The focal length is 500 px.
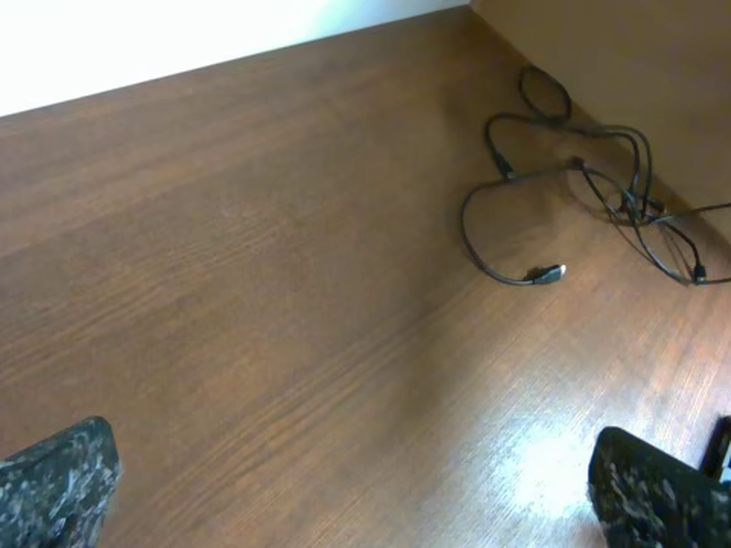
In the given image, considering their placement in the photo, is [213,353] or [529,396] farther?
[529,396]

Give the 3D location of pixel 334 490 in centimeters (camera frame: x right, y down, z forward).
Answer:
(-2.6, 18.0, 40.9)

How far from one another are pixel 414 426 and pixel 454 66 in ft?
2.061

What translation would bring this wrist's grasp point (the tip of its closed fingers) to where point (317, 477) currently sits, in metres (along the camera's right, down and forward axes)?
(-0.039, 0.135, 0.314)

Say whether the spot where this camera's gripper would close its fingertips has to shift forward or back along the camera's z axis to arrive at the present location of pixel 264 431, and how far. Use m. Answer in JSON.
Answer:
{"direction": "forward", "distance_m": 0.319}

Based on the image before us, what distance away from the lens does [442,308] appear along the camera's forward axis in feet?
1.805

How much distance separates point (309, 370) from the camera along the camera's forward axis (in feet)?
1.498

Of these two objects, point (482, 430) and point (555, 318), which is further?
point (555, 318)

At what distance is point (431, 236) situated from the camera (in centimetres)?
60.2

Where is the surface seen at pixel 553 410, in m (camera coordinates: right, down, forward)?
(0.201, 0.146, 0.529)

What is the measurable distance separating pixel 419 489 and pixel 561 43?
2.728 ft

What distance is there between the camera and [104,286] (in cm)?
43.2

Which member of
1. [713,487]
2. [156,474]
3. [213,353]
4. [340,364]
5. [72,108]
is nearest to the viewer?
[713,487]

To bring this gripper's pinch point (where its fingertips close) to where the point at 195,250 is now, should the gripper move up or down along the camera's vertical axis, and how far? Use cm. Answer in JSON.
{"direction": "up", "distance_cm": 5.7}

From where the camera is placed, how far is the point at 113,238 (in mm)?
458

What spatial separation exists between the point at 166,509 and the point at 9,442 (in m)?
0.121

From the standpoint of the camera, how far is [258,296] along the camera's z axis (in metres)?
0.478

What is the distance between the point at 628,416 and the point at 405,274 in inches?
11.88

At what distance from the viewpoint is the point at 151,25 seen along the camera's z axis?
0.524m

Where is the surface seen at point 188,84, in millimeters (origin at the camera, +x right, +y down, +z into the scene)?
(-215, -230, 596)

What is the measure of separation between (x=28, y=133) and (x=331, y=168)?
1.041 feet

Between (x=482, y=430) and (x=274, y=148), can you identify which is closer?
(x=482, y=430)

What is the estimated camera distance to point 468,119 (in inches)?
30.11

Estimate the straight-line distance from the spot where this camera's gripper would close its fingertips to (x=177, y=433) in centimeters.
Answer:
34.3

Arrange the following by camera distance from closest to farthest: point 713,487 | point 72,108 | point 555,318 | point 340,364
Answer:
1. point 713,487
2. point 340,364
3. point 72,108
4. point 555,318

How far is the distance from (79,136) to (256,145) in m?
0.184

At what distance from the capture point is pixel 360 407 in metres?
0.456
